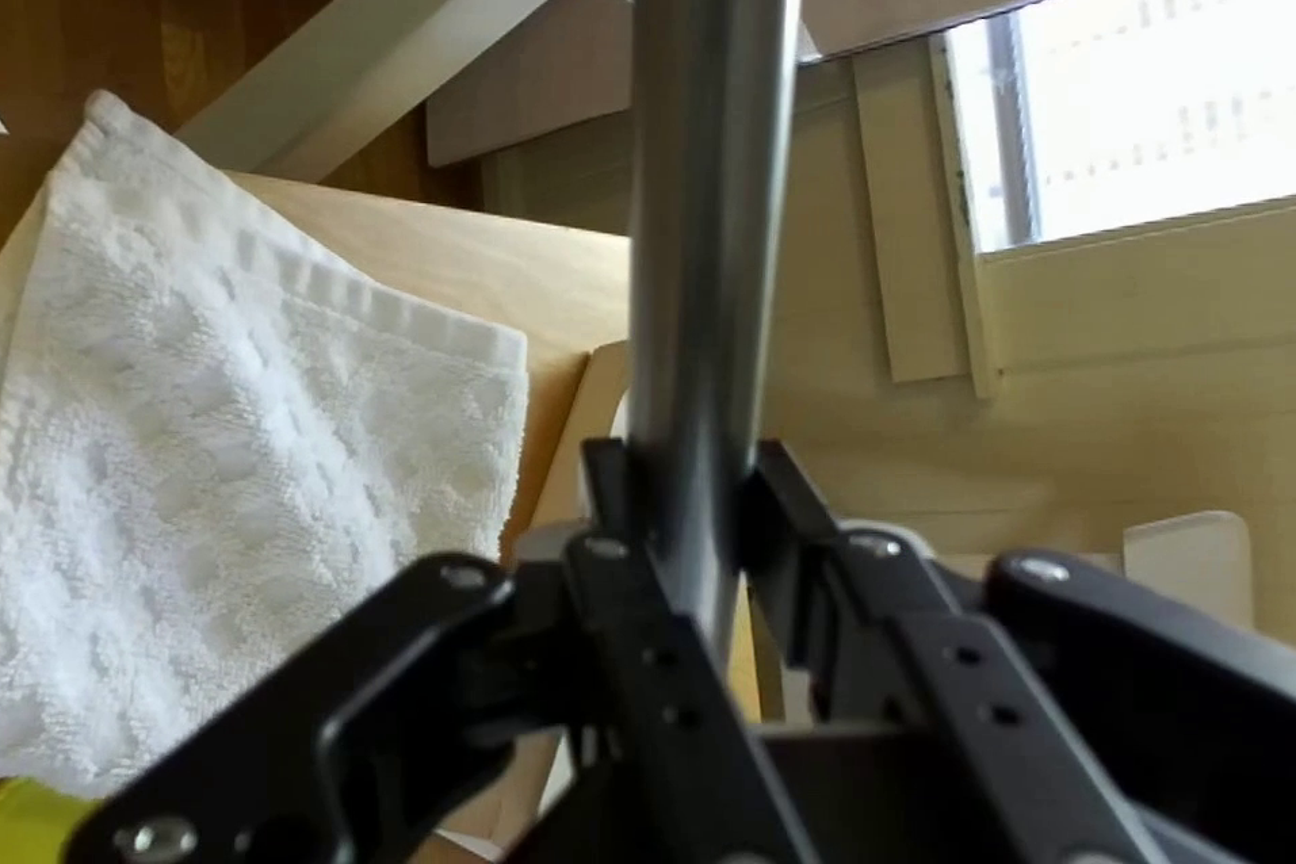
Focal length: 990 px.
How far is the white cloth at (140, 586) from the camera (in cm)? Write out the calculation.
Actual span ~ 14.4 cm
Endpoints: (30, 776), (333, 257)
Span in pixels = sqrt((333 - 30)**2 + (776 - 257)**2) = 601 px
Distance from the camera = focal length * actual span / span in pixels = 990 * 14.4 / 601 = 23.7 cm
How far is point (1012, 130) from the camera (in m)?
1.03
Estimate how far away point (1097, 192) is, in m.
1.00
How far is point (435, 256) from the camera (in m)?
0.35
